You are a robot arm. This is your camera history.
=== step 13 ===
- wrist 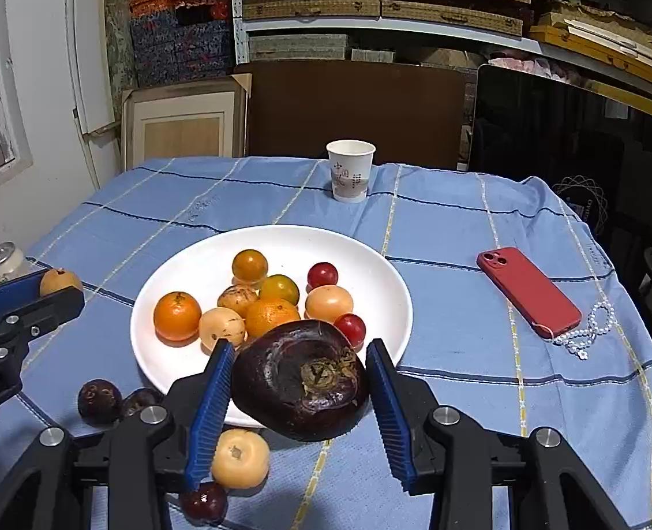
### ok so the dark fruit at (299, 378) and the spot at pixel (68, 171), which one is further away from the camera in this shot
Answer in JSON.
{"result": "spot at pixel (68, 171)"}

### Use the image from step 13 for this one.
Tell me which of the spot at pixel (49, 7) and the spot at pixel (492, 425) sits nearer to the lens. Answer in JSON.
{"result": "spot at pixel (492, 425)"}

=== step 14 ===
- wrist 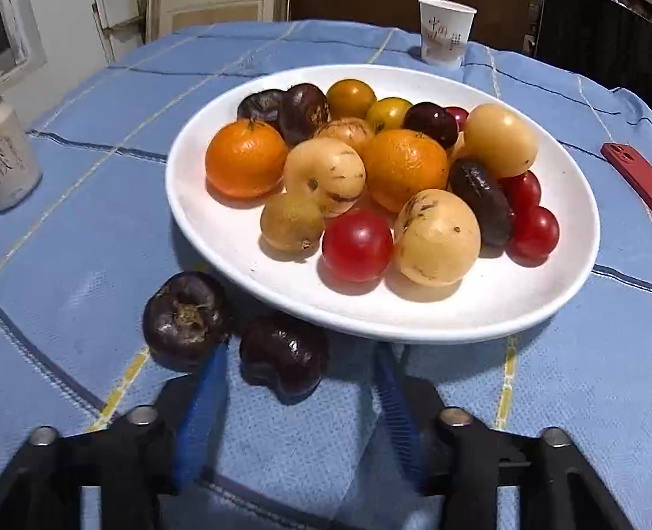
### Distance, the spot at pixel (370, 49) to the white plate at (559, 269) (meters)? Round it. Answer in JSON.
{"result_m": 0.40}

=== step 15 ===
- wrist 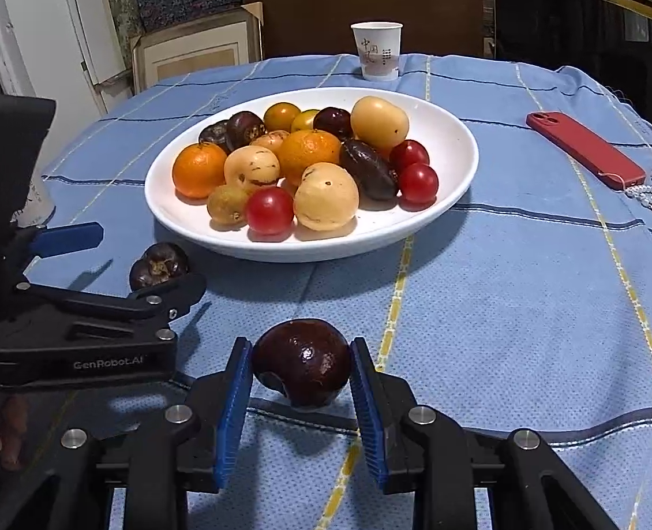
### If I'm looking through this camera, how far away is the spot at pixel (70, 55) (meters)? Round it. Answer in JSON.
{"result_m": 0.98}

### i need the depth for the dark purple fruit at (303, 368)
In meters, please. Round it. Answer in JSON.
{"result_m": 0.10}

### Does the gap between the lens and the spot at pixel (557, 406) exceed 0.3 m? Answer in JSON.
{"result": false}

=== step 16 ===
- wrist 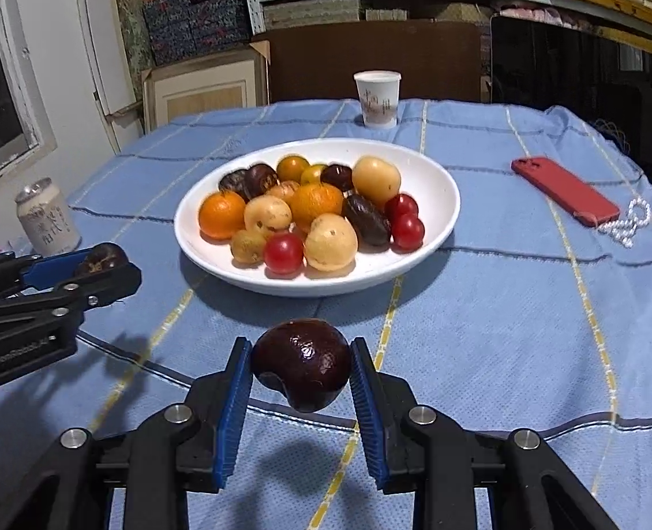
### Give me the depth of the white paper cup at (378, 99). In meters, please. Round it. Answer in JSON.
{"result_m": 0.49}

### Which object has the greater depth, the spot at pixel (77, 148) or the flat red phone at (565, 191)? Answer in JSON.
{"result": "spot at pixel (77, 148)"}

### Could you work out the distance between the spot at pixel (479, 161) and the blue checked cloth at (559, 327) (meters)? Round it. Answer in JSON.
{"result_m": 0.27}

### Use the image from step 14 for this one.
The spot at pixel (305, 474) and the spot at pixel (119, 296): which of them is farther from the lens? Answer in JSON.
{"result": "spot at pixel (119, 296)"}

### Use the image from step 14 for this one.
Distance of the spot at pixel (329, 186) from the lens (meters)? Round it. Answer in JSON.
{"result_m": 0.16}

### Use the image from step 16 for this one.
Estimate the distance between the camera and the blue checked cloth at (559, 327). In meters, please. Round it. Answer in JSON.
{"result_m": 0.21}

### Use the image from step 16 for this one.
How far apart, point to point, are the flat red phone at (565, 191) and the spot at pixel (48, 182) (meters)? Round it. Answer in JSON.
{"result_m": 0.59}

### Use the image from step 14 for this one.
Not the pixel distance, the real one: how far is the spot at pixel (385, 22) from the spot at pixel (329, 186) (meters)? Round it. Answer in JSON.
{"result_m": 1.17}

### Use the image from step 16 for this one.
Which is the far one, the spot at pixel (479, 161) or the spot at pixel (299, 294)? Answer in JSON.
{"result": "spot at pixel (479, 161)"}

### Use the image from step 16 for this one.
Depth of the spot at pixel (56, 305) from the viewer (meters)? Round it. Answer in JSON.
{"result_m": 0.12}

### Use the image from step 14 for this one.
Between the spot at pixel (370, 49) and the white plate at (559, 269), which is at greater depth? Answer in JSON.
{"result": "spot at pixel (370, 49)"}

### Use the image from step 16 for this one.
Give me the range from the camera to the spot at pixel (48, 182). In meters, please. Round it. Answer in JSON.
{"result_m": 0.31}

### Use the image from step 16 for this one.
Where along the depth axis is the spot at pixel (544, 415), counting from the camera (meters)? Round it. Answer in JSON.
{"result_m": 0.17}

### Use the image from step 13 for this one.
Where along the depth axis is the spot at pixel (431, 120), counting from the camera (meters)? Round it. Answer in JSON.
{"result_m": 1.20}

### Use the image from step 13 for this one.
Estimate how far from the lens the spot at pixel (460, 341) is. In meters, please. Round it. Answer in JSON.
{"result_m": 0.32}

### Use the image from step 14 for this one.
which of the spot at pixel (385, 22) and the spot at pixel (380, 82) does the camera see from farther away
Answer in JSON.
{"result": "spot at pixel (385, 22)"}

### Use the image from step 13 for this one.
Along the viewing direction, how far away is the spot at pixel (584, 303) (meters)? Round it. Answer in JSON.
{"result_m": 0.35}

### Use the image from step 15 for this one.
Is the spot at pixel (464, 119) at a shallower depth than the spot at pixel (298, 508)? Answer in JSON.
{"result": false}

